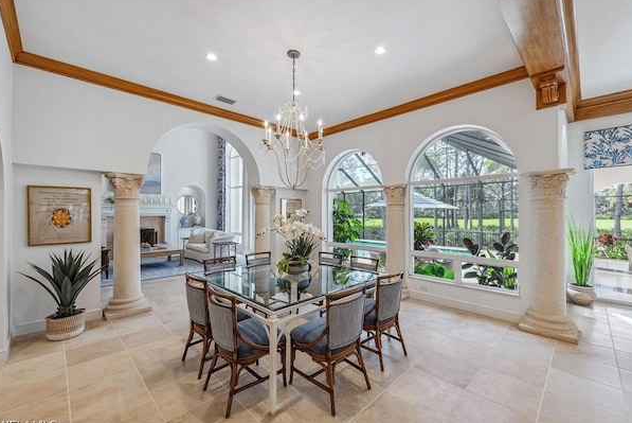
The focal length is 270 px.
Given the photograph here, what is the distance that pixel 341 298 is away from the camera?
2.19 m

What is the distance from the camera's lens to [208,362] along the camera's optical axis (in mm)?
2732

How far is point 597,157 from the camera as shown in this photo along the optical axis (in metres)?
4.18

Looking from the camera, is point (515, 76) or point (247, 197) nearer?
point (515, 76)

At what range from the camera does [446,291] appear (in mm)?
4167

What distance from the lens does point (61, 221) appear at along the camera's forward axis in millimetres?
3564

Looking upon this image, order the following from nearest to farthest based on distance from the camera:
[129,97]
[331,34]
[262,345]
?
[262,345] < [331,34] < [129,97]

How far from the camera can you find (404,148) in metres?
4.55

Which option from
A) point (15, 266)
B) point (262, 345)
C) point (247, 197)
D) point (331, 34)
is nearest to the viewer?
point (262, 345)

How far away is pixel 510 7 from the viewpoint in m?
1.96

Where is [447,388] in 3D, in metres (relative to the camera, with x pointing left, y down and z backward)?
(-1.13, 1.51, -2.25)

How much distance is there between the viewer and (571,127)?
174 inches

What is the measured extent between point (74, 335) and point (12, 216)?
1562 millimetres

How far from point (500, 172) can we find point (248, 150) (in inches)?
170

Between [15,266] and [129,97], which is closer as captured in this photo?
[15,266]

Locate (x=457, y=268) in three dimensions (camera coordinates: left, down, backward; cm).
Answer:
(-222, 89, -411)

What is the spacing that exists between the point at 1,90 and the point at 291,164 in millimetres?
4207

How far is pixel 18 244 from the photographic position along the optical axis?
3.32 meters

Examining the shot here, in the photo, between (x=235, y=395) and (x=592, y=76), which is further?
(x=592, y=76)

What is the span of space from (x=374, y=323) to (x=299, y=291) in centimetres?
81

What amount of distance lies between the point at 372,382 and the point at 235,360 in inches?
47.9

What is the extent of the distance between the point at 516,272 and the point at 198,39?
4.88 metres

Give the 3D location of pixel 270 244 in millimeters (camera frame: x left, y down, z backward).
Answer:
(962, 701, -5749)
